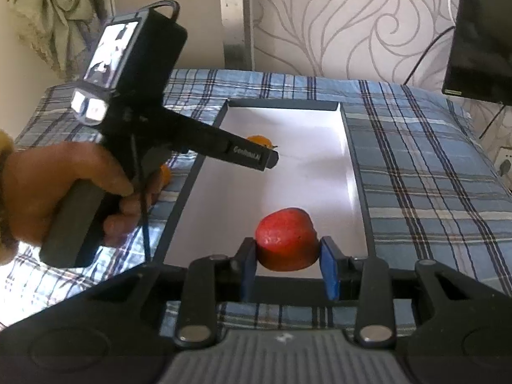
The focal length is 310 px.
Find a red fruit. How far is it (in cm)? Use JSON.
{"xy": [286, 239], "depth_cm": 13.8}
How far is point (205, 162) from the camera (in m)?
0.36
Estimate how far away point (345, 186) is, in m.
0.36
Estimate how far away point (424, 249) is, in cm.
28.1
